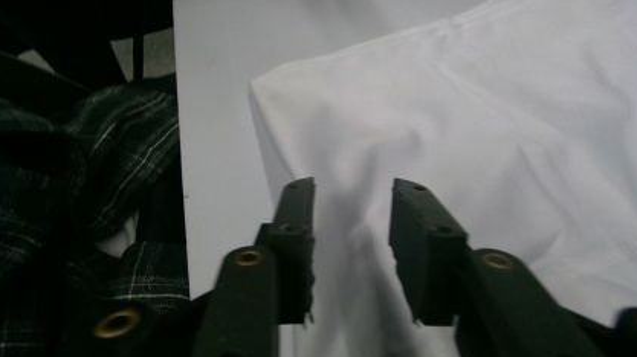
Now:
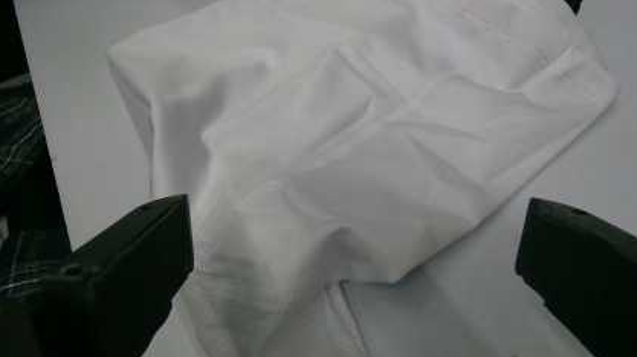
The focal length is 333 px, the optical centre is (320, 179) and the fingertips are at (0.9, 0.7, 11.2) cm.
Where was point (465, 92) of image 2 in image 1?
out of view
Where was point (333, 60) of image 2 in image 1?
[514, 162]
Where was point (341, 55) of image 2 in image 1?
[525, 157]
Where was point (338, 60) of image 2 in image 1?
[520, 163]
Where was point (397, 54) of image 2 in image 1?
[603, 173]
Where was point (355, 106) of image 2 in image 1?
[536, 238]
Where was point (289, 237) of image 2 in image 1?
out of view
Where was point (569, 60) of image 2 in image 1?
out of view
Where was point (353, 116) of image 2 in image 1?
[532, 253]
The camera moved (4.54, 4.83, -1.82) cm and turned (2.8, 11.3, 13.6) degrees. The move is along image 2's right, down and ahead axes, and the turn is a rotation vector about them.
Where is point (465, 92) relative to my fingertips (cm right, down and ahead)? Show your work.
Same point in image 1: out of view, so can't triangulate
Depth by eye ≈ 15.7 cm
Right of the camera = (x - centre x) * depth / focal length = (465 - 320) * 15.7 / 333 = 6.8 cm
Down from the camera = (y - centre y) * depth / focal length = (92 - 179) * 15.7 / 333 = -4.1 cm
From the fingertips = (right, down, depth) - fingertips = (6.8, -4.1, 15.7) - (0.9, 0.7, 11.2) = (5.9, -4.8, 4.5) cm
Between the fingers? no
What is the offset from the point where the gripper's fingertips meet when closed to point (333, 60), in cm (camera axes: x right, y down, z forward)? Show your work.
Same point in image 1: (514, 162)
Lens distortion: small
Corrected for the turn = (514, 162) rotated by (-2.8, -11.3, -13.6) degrees = (428, 145)
Disparity in x = 428 - 333 = 95 px
Pixels from centre = 428 - 320 = 108 px
Depth = (focal length * move right - pixels from centre * move ahead) / disparity = (333 * 4.54 - 108 * (-1.82)) / 95 = (1511.82 - (-196.56)) / 95 = 1708.38 / 95 = 18.0 cm
Right of the camera = (x - centre x) * depth / focal length = (333 - 320) * 18.0 / 333 = 0.7 cm
Down from the camera = (y - centre y) * depth / focal length = (60 - 179) * 18.0 / 333 = -6.4 cm
From the fingertips = (right, down, depth) - fingertips = (0.7, -6.4, 18.0) - (0.9, 0.7, 11.2) = (-0.2, -7.1, 6.8) cm
Between the fingers? no
